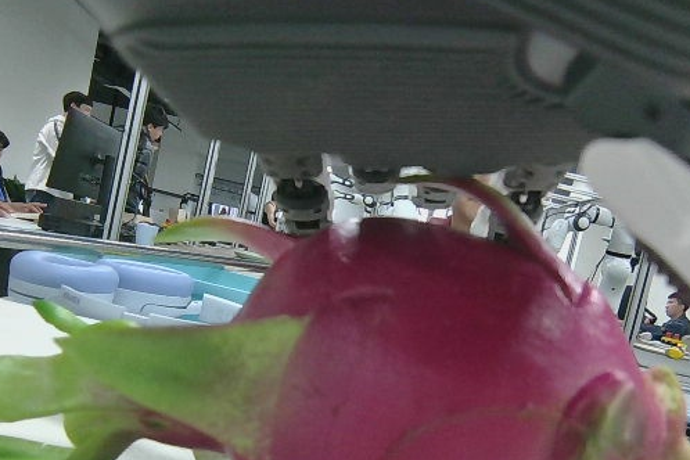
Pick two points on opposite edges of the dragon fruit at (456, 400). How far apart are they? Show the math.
Real span: about 16.0 cm
Endpoints: (46, 357), (683, 424)
Span in the image = sqrt((683 - 46)^2 + (424 - 357)^2) = 641 px
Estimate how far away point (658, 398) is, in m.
0.145
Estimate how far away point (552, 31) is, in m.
0.071
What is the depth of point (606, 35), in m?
0.069
